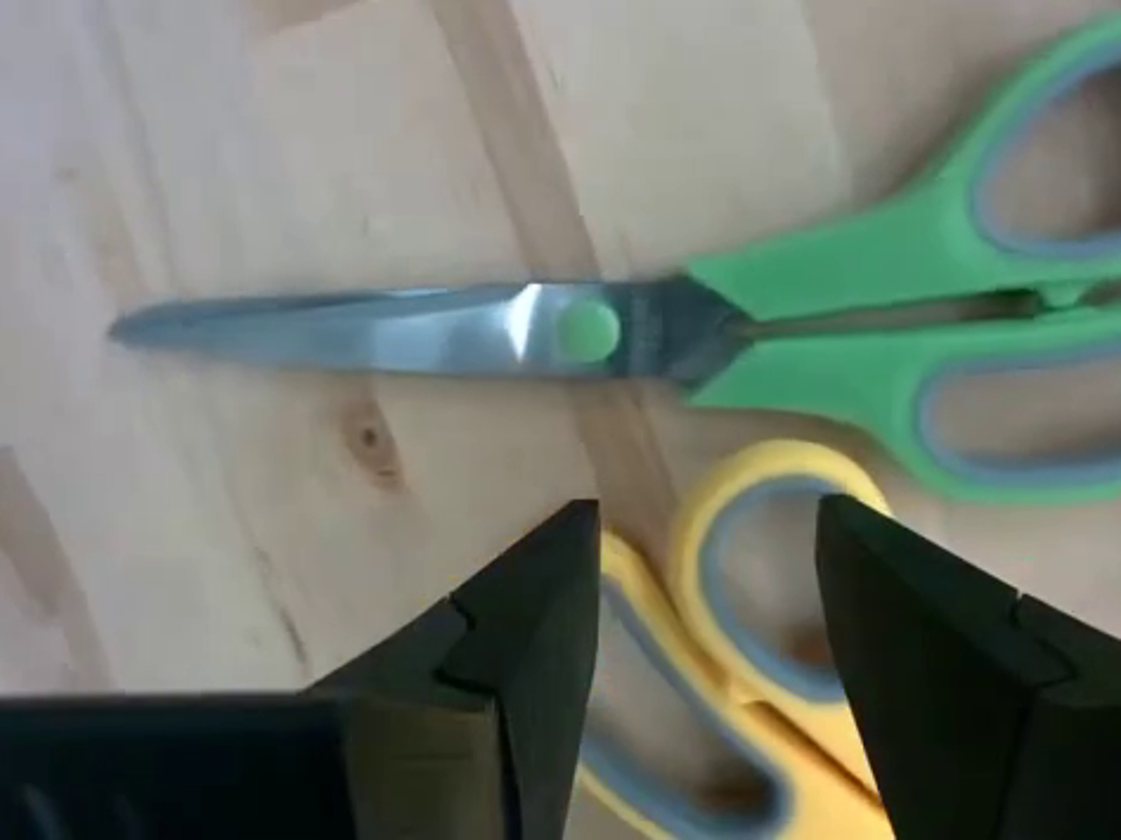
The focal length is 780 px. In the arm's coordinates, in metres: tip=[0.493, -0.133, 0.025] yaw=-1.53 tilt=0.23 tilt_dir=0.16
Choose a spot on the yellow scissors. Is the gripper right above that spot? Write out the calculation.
Yellow scissors: pixel (739, 628)
Where the gripper would land: (717, 501)
Error right in the image ~ 0.004 m
Error up in the image ~ -0.022 m
Image right, in the arm's axes = (cos(yaw), sin(yaw)) = (cos(-1.53), sin(-1.53)) = (0.041, -0.999)
Image up, in the arm's axes = (-sin(yaw), cos(yaw)) = (0.999, 0.041)
Move = error right * image right + error up * image up = 0.004 * (0.041, -0.999) + (-0.022) * (0.999, 0.041) = (-0.022, -0.005) m
New position = tip + move = (0.493, -0.133) + (-0.022, -0.005) = (0.471, -0.138) m
Distance to move = sqrt((-0.022)**2 + (-0.005)**2) = 0.023 m
Lined up (within 0.02 m)? 0.023 >= 0.02, so no
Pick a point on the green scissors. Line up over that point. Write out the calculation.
Green scissors: pixel (831, 268)
Where the gripper would land: (717, 501)
Error right in the image ~ 0.018 m
Error up in the image ~ 0.039 m
Image right, in the arm's axes = (cos(yaw), sin(yaw)) = (cos(-1.53), sin(-1.53)) = (0.041, -0.999)
Image up, in the arm's axes = (-sin(yaw), cos(yaw)) = (0.999, 0.041)
Move = error right * image right + error up * image up = 0.018 * (0.041, -0.999) + 0.039 * (0.999, 0.041) = (0.040, -0.016) m
New position = tip + move = (0.493, -0.133) + (0.040, -0.016) = (0.533, -0.149) m
Distance to move = sqrt(0.040**2 + (-0.016)**2) = 0.043 m
Lined up to begin with (within 0.02 m)? 0.043 >= 0.02, so no
